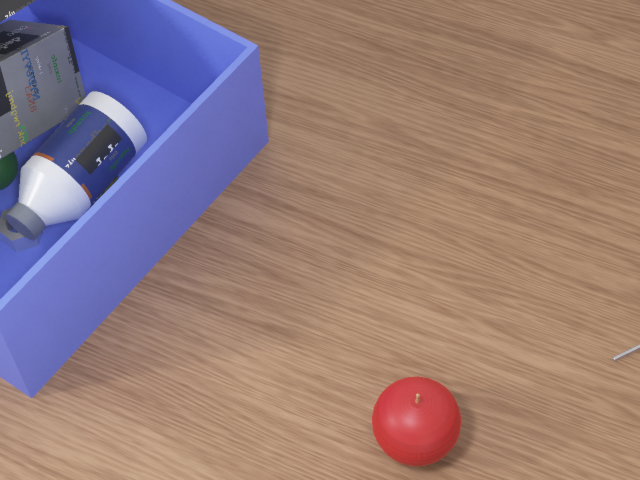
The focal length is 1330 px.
[request] Say the depth of point x=89, y=49.
[A] 16.9 inches
[B] 47.5 inches
[C] 28.4 inches
[D] 79.4 inches
[reply] [B]
[request] i need the depth for the bottle at x=76, y=164
[A] 10.7 inches
[B] 41.1 inches
[C] 20.9 inches
[D] 5.4 inches
[reply] [B]
[request] In this picture, how far from the camera is point x=271, y=220?
[A] 23.4 inches
[B] 43.1 inches
[C] 12.7 inches
[reply] [B]
[request] How far is point x=461, y=75 from where the picture was taken?
[A] 22.0 inches
[B] 46.3 inches
[C] 97.2 inches
[D] 10.5 inches
[reply] [B]
